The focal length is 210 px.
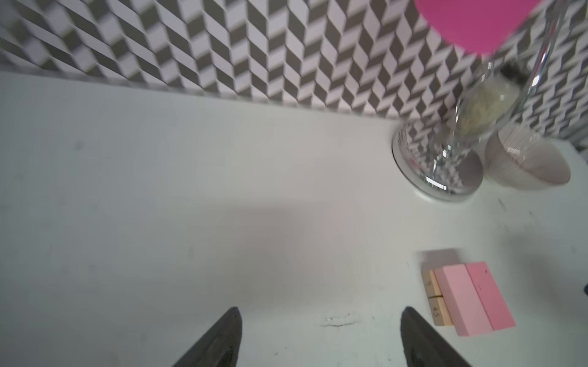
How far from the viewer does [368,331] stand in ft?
0.661

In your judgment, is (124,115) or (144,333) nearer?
(144,333)

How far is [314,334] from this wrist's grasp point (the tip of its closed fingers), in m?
0.116

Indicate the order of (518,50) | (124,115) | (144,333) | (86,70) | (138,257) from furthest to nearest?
(518,50), (86,70), (124,115), (138,257), (144,333)

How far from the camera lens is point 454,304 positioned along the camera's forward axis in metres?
0.206

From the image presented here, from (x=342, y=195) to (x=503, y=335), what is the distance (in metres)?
0.232

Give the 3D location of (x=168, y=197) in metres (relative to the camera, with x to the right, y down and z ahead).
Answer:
(-0.161, -0.003, 0.222)

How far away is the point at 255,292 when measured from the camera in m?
0.196

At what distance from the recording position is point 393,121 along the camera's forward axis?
384 millimetres

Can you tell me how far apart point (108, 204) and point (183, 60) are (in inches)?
8.21

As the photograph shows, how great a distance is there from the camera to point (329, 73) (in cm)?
33.2

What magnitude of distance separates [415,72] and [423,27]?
63 mm

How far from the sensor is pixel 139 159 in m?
0.237

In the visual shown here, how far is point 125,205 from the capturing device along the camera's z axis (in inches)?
8.21

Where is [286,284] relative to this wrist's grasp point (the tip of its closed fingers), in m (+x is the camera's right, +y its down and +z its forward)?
(-0.029, 0.028, 0.111)

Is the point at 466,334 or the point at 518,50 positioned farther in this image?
the point at 518,50

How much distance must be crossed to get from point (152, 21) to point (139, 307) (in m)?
0.305

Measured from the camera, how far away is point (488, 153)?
12.71 inches

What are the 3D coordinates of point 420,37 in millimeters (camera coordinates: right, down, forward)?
(155, -230, 306)

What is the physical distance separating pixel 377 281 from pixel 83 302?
0.865 feet

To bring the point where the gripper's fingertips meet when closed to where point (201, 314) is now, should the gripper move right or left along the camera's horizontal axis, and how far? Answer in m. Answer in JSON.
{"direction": "left", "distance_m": 0.100}

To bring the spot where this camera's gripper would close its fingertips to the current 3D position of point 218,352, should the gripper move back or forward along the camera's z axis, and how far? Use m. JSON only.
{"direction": "back", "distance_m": 0.021}

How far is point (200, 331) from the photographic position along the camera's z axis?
0.172m

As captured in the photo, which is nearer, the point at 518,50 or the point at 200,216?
the point at 200,216

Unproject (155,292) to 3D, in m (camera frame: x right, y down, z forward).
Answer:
(-0.141, 0.075, 0.179)

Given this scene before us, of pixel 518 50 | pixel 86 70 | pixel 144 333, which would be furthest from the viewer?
pixel 518 50

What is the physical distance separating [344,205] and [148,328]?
8.72 inches
